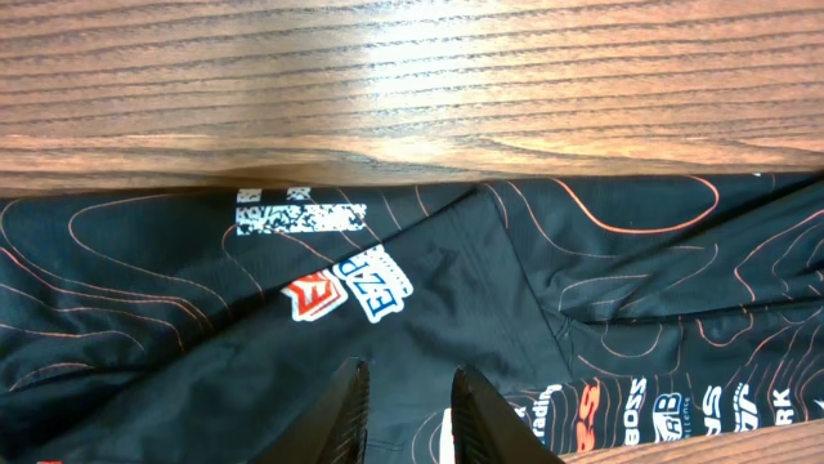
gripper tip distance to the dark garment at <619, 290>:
16 cm
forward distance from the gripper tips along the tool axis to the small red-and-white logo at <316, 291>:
8 cm
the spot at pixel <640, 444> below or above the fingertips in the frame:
below
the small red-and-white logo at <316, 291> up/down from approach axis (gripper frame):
down by 3 cm
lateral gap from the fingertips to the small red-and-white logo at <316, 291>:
left by 4 cm
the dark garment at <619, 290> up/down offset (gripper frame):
down by 5 cm
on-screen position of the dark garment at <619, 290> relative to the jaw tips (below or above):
above
